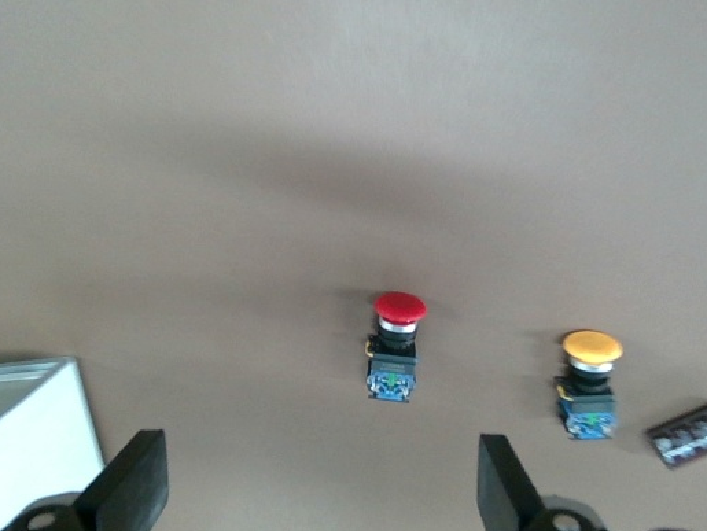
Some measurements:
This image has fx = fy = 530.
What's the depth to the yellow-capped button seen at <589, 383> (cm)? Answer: ~39.7 cm
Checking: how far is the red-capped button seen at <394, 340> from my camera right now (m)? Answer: ~0.395 m
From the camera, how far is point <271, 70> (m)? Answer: ~0.365 m
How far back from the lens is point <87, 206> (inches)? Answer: ~15.9 in
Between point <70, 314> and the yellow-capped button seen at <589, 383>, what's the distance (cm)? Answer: ~41.1 cm
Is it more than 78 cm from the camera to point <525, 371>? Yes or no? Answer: no
